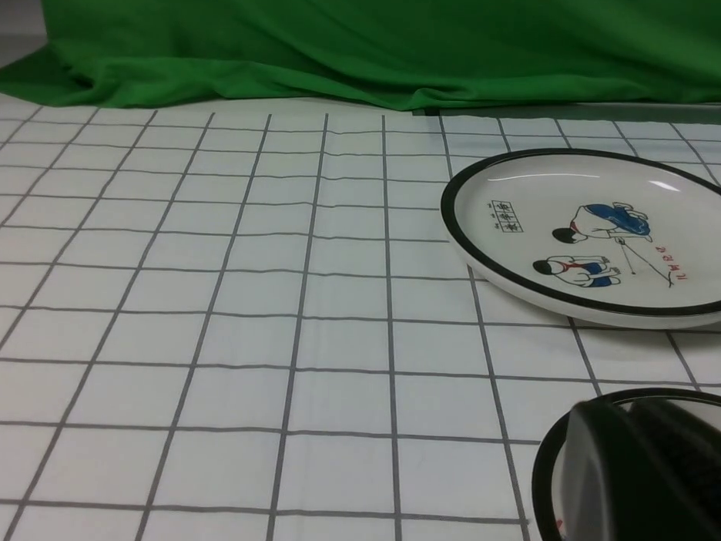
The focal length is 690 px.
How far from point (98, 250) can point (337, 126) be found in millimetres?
237

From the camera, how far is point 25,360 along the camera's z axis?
1.093ft

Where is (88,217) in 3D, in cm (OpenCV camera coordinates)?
(-17.3, -3.4, 44.3)

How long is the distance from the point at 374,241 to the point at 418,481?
7.19 inches

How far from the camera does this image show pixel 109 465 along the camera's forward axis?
0.931ft

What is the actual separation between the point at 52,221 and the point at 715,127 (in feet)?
1.728

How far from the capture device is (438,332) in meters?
0.361

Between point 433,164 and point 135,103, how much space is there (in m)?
0.258

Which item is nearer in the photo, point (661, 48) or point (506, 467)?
point (506, 467)

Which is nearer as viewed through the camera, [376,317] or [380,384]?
[380,384]

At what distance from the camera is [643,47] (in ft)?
1.976

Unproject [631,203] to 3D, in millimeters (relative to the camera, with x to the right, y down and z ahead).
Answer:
(180, -45, 467)

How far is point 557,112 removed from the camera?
0.611 meters

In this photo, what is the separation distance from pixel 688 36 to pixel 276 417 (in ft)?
1.683

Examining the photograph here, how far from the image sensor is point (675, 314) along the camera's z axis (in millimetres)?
340

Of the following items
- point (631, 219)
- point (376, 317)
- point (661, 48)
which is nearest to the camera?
point (376, 317)

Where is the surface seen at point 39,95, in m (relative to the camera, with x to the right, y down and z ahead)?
(-0.273, -0.149, 0.595)

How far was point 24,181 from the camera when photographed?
1.570ft

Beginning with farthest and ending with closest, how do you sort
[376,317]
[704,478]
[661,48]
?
[661,48], [376,317], [704,478]

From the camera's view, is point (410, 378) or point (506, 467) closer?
point (506, 467)

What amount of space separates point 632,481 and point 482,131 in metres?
0.505

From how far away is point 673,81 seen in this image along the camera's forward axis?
624mm

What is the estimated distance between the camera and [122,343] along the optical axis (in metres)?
0.346
